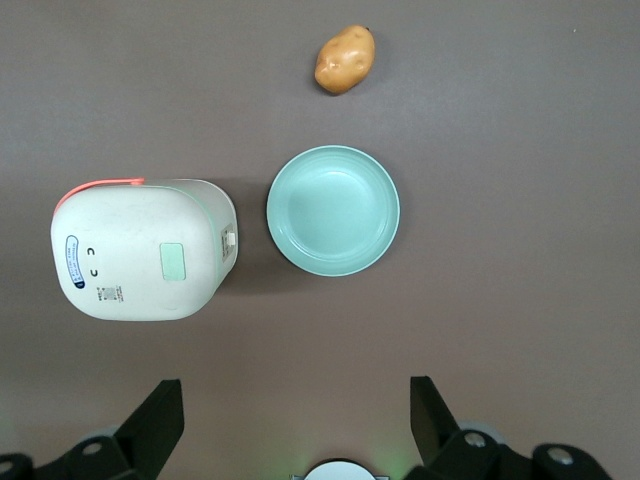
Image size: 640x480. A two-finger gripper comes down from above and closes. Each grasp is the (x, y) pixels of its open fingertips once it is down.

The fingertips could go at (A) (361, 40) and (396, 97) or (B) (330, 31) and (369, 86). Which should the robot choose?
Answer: B

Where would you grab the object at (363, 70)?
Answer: [[327, 34], [363, 89]]

